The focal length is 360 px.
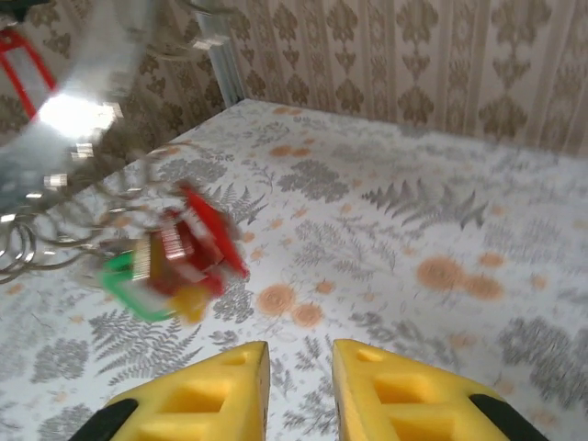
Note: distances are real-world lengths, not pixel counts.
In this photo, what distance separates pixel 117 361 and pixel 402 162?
451mm

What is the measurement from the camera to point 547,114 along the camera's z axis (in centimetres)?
49.5

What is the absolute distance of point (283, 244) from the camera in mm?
452

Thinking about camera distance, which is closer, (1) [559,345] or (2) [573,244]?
(1) [559,345]

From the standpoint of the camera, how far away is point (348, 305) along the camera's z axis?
0.363 metres

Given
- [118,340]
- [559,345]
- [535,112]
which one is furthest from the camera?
[535,112]

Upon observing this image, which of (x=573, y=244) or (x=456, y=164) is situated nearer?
(x=573, y=244)

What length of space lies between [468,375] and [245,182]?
0.415 metres

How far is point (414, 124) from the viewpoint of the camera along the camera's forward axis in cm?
64.8

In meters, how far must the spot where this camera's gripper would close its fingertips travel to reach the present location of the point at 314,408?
0.232

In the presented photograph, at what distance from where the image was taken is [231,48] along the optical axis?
34.08 inches

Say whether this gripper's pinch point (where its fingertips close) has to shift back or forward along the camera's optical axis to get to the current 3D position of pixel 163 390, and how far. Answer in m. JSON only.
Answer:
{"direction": "back", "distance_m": 0.026}

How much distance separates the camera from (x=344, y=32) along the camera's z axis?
2.090ft

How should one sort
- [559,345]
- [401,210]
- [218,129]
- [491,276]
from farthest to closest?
[218,129] > [401,210] > [491,276] > [559,345]

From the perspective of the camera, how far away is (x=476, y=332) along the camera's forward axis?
314mm

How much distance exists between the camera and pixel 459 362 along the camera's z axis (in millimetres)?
297

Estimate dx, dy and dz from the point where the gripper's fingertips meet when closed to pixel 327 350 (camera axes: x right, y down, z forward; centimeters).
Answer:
(2.7, 8.4, 23.7)

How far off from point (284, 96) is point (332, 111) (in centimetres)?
14.0

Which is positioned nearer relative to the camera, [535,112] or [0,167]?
[0,167]

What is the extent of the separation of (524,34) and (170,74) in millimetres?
693

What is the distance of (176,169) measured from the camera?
26.31 inches

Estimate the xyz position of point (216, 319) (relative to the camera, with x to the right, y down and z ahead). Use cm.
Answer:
(-8.6, 10.6, 38.2)

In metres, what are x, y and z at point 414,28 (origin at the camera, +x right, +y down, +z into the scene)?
(0.183, -0.296, 0.550)

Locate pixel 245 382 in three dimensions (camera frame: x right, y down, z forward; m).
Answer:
(-0.010, 0.031, 0.069)

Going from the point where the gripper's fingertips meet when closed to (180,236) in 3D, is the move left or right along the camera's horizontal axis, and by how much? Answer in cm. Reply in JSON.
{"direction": "left", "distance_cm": 3.8}

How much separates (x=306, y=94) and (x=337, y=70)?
0.111 meters

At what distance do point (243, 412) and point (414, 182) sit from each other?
476mm
